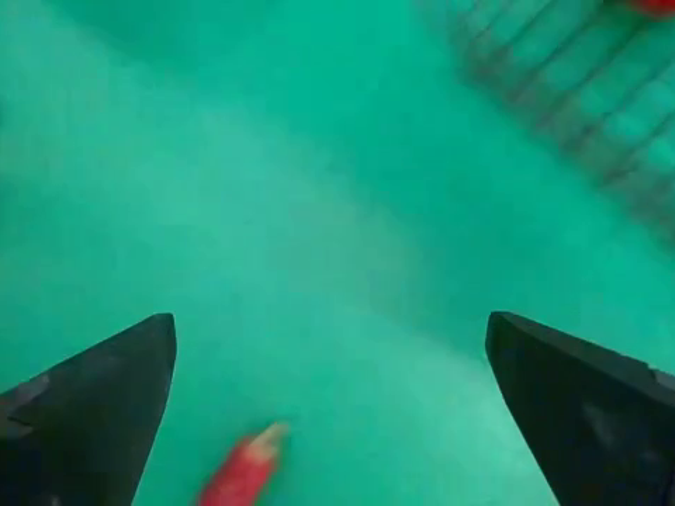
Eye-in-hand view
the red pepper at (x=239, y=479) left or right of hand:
Left.
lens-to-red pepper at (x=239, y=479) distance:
35.3 cm.
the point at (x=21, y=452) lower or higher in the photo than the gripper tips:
Lower.
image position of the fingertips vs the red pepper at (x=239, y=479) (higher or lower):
Higher.
